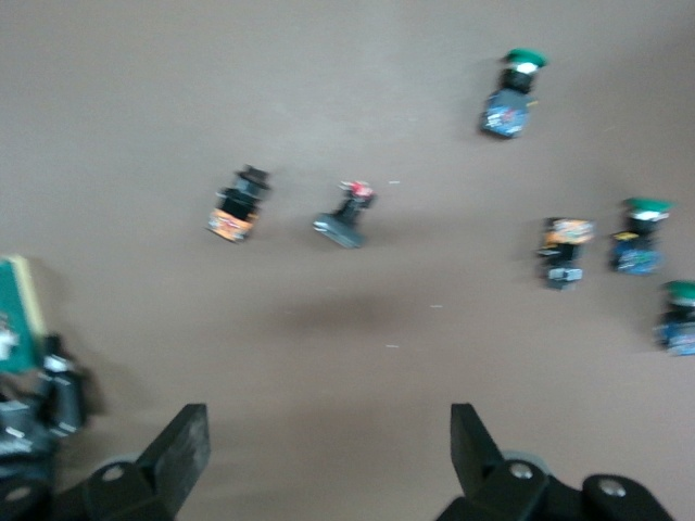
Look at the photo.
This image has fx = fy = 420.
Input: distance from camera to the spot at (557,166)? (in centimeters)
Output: Somewhere near 44.0 centimeters.
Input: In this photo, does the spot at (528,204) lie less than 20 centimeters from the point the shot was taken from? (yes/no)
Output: no
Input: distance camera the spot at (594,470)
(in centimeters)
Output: I'd say 51.9 centimeters.
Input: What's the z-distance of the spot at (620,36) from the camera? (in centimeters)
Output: 41.5 centimeters or so.
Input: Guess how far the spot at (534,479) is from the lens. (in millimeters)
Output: Approximately 102 millimeters.
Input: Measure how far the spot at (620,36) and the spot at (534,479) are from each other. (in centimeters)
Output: They're about 47.5 centimeters apart.
